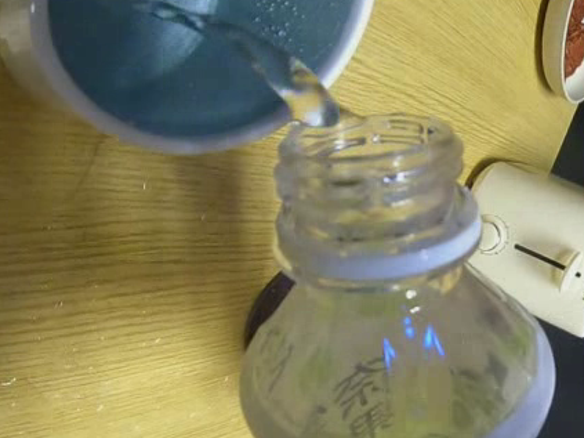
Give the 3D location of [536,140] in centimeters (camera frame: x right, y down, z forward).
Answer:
(28.7, -11.9, 48.6)

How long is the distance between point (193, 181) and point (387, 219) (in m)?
0.167

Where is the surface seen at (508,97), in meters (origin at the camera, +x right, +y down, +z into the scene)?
(0.202, -0.144, 0.393)

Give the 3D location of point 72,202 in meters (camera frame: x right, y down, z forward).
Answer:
(-0.099, -0.011, 0.185)

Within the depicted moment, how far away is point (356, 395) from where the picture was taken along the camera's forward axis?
0.070 meters

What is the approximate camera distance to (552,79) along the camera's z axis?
38.0 centimetres

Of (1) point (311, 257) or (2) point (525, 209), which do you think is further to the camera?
(2) point (525, 209)

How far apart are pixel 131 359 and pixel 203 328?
50 millimetres

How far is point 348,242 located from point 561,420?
667 mm

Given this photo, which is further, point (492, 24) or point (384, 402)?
point (492, 24)

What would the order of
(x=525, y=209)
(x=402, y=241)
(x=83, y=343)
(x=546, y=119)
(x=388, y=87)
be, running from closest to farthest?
(x=402, y=241) → (x=83, y=343) → (x=388, y=87) → (x=525, y=209) → (x=546, y=119)

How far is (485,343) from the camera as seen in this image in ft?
0.233

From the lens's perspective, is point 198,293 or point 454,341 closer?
point 454,341

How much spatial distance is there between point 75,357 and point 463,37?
353mm

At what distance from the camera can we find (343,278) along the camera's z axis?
0.228ft

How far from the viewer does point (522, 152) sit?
1.570ft

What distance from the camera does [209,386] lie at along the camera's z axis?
0.278 meters

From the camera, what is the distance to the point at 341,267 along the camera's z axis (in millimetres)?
69

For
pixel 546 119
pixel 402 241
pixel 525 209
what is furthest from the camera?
pixel 546 119

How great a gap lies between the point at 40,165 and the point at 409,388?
6.72 inches

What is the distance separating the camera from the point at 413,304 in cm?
7.1

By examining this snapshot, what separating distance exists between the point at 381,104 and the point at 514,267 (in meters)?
0.192

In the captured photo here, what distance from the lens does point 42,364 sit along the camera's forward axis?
0.195 m
